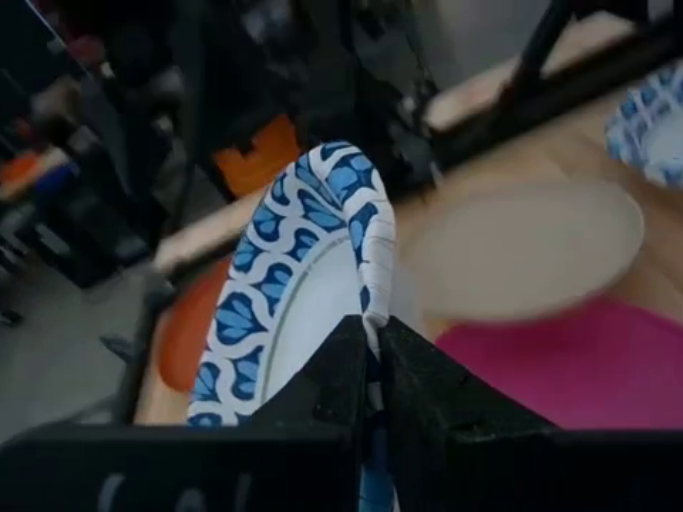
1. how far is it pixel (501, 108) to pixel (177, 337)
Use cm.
About 46.5 cm
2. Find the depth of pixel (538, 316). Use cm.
About 31.3 cm
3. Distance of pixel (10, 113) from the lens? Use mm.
About 3826 mm
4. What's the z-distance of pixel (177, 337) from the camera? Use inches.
About 21.7 in
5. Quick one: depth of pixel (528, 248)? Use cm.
About 42.2 cm
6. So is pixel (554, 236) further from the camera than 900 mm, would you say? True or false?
False
